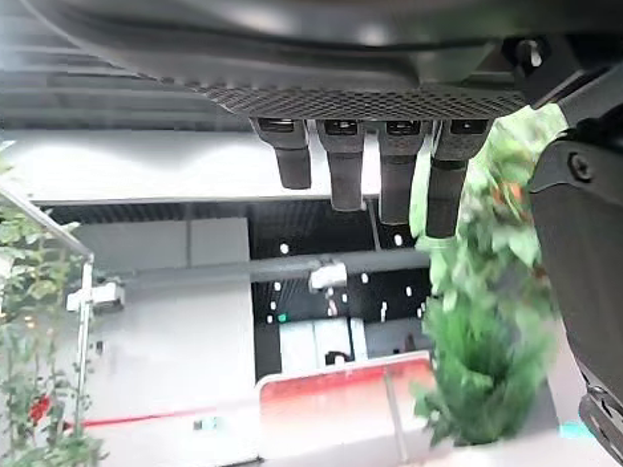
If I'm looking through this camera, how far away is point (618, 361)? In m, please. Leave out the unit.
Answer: 0.068
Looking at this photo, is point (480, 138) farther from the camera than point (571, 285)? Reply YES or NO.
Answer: YES
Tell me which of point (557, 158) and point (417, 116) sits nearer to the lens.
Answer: point (557, 158)
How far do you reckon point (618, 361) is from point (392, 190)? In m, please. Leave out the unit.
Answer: 0.109
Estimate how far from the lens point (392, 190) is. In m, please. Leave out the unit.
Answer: 0.167
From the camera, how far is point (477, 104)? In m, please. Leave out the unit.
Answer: 0.073
